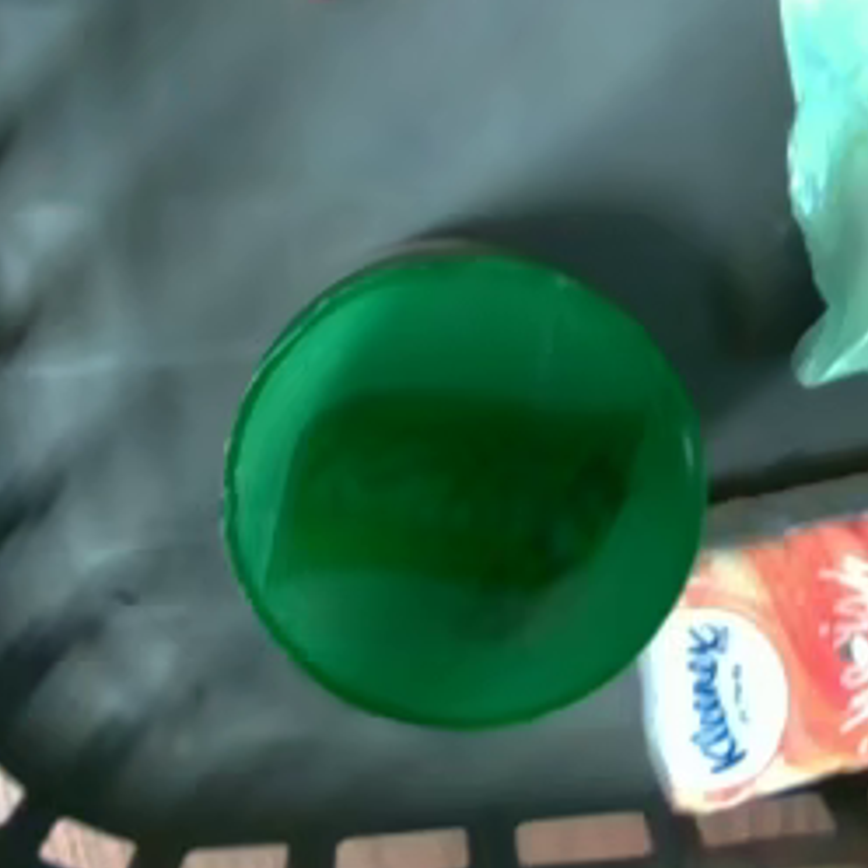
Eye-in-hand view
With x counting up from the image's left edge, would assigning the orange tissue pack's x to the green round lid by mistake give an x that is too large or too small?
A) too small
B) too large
B) too large

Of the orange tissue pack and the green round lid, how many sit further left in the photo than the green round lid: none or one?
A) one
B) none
B) none

